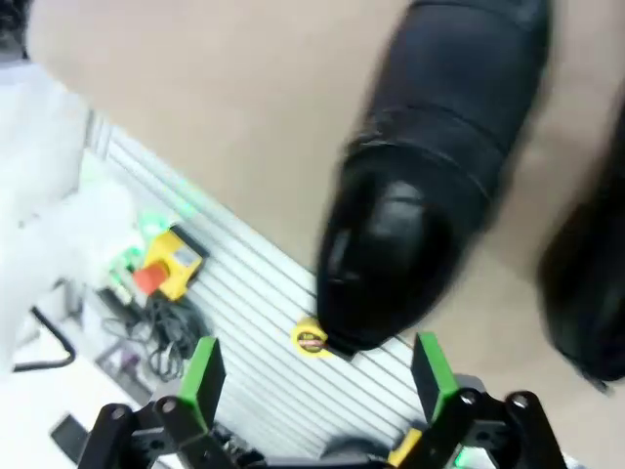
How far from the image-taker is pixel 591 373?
13.5 cm

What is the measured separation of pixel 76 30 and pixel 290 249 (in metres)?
0.350

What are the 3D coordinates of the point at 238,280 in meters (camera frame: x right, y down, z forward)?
(-0.112, 0.058, 0.518)

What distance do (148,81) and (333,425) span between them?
59.4 centimetres

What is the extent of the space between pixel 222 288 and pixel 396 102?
1.459ft

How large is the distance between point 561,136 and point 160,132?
1.049 ft

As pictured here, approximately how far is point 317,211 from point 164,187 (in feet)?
1.093

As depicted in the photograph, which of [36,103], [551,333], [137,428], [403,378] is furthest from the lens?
[36,103]

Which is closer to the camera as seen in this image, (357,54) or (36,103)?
(357,54)

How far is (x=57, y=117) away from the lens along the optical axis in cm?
123.7

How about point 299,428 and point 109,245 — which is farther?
point 299,428

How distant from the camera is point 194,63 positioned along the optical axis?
0.835 feet

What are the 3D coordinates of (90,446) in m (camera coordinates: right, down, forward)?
(-0.062, 0.057, 0.073)

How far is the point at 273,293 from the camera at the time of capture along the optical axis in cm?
50.1

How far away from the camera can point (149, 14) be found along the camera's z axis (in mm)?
249

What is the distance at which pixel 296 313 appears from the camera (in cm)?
50.0

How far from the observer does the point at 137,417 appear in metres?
0.088

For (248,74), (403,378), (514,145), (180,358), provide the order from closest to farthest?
(514,145), (248,74), (403,378), (180,358)

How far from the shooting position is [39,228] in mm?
393

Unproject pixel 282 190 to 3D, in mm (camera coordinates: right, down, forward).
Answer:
(-24, -40, 271)

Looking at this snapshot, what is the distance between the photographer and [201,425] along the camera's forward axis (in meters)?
0.087

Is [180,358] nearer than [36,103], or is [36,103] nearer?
[180,358]

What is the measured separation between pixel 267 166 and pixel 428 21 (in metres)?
0.159
